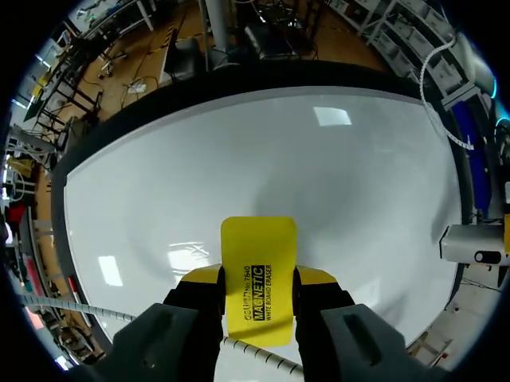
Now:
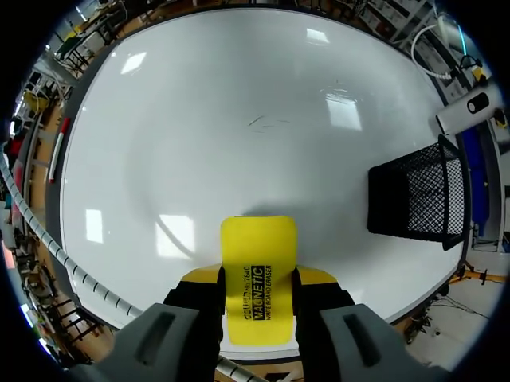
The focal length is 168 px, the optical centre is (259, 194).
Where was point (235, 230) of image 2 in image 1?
moved
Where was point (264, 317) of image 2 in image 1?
moved
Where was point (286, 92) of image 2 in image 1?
hidden
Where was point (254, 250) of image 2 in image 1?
moved
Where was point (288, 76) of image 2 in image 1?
hidden
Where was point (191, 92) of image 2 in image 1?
hidden
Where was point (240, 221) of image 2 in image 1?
moved
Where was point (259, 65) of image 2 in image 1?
hidden
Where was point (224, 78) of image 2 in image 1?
hidden
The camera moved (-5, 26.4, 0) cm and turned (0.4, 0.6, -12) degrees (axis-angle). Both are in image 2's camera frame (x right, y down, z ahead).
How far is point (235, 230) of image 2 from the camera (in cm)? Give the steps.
In image 1: it moved, so can't triangulate
Estimated depth ≈ 9.7 cm
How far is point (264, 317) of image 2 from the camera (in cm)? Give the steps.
In image 1: it moved, so can't triangulate
Estimated depth ≈ 8.8 cm
